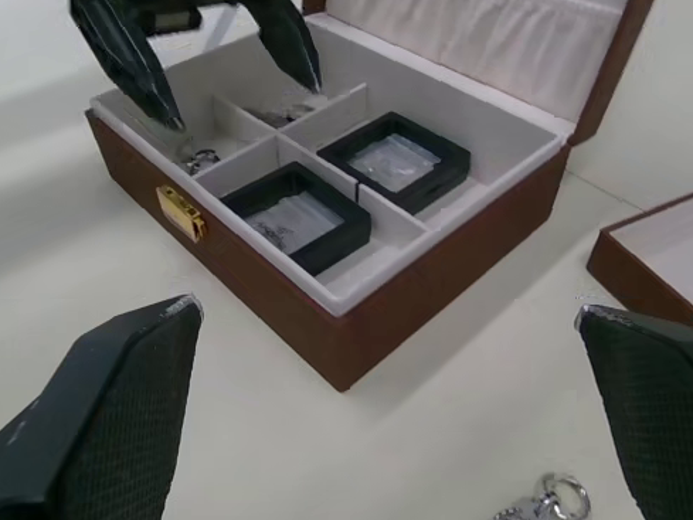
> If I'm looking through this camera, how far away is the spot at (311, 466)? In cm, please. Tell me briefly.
About 22.7 centimeters.
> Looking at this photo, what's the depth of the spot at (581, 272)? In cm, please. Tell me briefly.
29.7 centimeters, roughly.
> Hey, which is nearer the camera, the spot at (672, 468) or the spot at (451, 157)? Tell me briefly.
The spot at (672, 468), by the look of it.
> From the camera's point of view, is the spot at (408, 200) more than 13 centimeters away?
Yep.
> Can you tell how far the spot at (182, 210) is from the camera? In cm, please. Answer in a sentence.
It's 27.3 centimeters away.
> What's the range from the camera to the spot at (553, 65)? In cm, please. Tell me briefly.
Somewhere near 30.2 centimeters.
